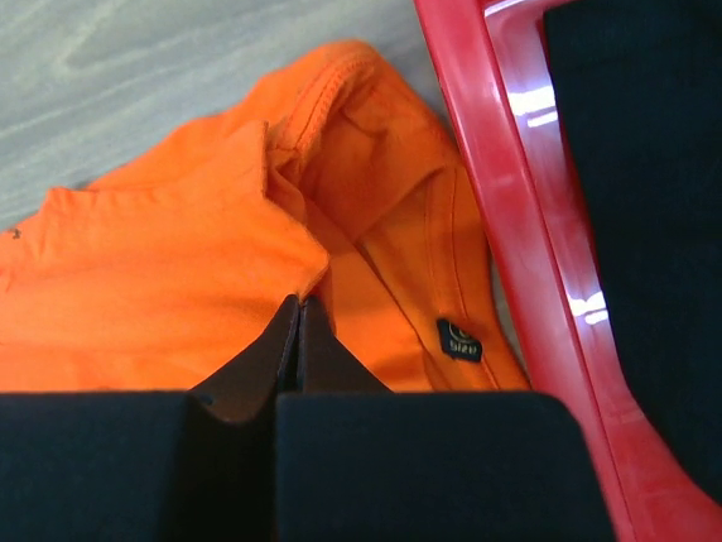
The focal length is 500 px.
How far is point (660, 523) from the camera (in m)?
0.195
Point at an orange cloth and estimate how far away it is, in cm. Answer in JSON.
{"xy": [325, 187], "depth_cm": 20.4}
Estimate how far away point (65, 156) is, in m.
0.244
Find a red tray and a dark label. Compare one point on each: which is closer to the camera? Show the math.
Red tray: pixel (524, 188), depth: about 11.7 cm
Dark label: pixel (460, 345), depth: about 20.0 cm
Compare the depths: 11.7 < 20.0
Closer: red tray
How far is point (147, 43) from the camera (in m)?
0.222
